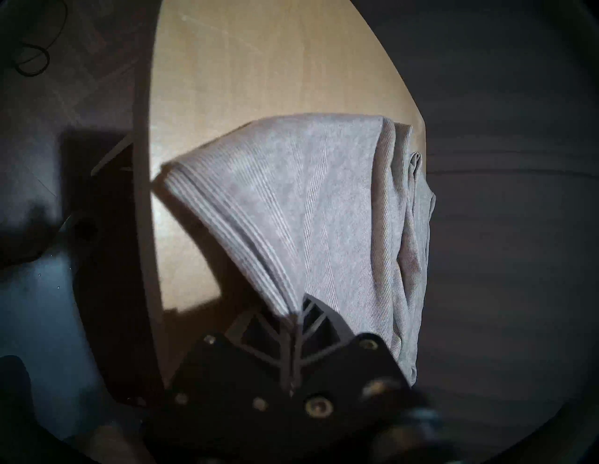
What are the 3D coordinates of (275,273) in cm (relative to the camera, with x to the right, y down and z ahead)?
(-0.7, 1.7, 8.9)

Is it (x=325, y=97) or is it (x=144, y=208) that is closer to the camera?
(x=144, y=208)

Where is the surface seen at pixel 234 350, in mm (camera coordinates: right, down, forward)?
(-20, 40, 72)

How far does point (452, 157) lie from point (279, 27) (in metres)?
1.033

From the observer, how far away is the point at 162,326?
7.5 centimetres

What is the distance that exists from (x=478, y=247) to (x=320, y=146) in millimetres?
1051

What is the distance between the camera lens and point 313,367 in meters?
0.068

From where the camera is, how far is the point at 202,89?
0.251 feet

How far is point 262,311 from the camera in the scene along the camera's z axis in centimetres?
9.8

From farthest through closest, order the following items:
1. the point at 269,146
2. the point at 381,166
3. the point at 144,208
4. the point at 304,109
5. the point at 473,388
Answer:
the point at 473,388, the point at 381,166, the point at 304,109, the point at 269,146, the point at 144,208

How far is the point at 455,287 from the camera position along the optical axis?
919mm

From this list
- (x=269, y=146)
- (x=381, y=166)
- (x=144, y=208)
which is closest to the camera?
(x=144, y=208)

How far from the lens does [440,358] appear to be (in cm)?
96.7

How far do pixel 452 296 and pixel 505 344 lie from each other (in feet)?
1.067

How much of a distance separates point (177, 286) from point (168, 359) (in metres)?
0.030

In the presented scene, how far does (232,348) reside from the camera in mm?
73

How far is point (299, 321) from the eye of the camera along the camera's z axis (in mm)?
98

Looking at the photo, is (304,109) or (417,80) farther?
(417,80)

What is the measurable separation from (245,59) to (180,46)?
31 millimetres

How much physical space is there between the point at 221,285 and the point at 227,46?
9.7 centimetres

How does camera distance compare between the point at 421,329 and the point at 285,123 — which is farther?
the point at 421,329

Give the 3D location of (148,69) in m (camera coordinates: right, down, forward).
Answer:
(-0.046, -0.051, 0.061)

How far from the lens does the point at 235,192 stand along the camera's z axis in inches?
3.02
